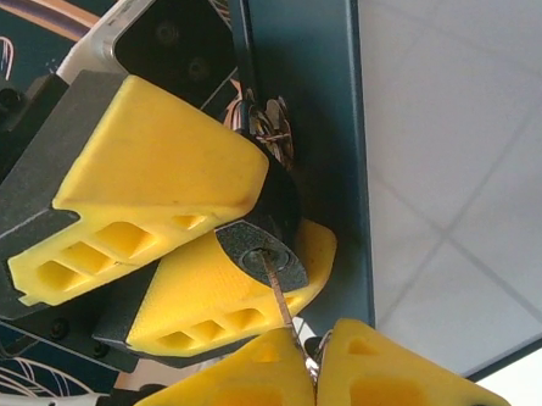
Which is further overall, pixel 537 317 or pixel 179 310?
pixel 537 317

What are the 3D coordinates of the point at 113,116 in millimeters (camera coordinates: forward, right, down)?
(100, -32, -18)

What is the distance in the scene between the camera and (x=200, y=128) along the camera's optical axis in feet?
0.331

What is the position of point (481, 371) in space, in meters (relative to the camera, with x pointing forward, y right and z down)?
(0.161, 0.071, 0.057)

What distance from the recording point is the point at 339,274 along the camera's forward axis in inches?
5.25

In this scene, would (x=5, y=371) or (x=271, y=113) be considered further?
(x=5, y=371)

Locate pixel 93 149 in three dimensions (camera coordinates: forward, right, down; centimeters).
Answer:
(9.6, -3.5, -1.1)

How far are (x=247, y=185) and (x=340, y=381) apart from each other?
43mm

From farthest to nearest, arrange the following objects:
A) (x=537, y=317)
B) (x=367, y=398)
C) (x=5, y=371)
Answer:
(x=5, y=371) > (x=537, y=317) > (x=367, y=398)

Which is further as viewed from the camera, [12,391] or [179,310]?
[12,391]

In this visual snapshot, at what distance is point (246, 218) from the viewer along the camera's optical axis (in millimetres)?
99

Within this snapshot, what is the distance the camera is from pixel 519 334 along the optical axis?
6.22 inches

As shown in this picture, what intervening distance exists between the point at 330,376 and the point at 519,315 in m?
0.108

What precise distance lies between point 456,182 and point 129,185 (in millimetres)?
79

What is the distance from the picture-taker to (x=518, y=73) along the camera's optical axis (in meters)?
0.116

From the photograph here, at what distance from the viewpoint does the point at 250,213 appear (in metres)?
0.099

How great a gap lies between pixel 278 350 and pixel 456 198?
0.221ft

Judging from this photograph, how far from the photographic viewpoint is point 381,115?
106 millimetres

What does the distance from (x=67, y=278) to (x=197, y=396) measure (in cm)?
6.0

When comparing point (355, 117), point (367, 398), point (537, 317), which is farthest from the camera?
point (537, 317)

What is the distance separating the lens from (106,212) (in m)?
0.094

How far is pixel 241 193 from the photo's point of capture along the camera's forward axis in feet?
0.320
